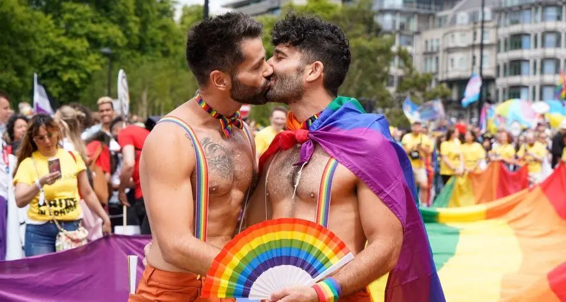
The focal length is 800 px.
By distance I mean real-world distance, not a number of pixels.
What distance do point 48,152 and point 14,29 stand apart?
2403 cm

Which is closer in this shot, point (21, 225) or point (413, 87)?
point (21, 225)

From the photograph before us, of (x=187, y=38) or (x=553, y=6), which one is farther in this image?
(x=553, y=6)

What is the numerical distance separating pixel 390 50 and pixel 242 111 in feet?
98.9

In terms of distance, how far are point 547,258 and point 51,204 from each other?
512 centimetres

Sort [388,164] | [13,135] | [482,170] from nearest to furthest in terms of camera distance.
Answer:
[388,164], [13,135], [482,170]

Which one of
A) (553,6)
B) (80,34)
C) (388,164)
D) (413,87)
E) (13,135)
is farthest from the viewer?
(553,6)

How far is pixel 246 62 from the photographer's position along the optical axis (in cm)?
379

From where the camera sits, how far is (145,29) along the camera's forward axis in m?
41.9

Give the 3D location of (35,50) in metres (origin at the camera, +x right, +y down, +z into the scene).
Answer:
(-10.01, -4.05, 32.19)

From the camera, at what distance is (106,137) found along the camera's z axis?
412 inches

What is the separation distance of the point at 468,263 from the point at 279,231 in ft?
17.8

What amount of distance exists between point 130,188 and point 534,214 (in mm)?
5286

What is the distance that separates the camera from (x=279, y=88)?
12.7 ft

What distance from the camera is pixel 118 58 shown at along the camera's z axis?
1534 inches

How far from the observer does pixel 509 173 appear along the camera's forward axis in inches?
588

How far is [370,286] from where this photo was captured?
6371 millimetres

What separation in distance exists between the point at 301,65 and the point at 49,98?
12.9m

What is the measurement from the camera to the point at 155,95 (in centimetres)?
4103

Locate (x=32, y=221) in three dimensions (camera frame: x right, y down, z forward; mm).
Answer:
(-2259, 632, 7176)

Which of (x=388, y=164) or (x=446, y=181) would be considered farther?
(x=446, y=181)

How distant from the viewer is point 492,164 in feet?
48.1

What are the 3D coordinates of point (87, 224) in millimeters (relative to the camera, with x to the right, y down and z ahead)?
(-1916, 718, 7824)
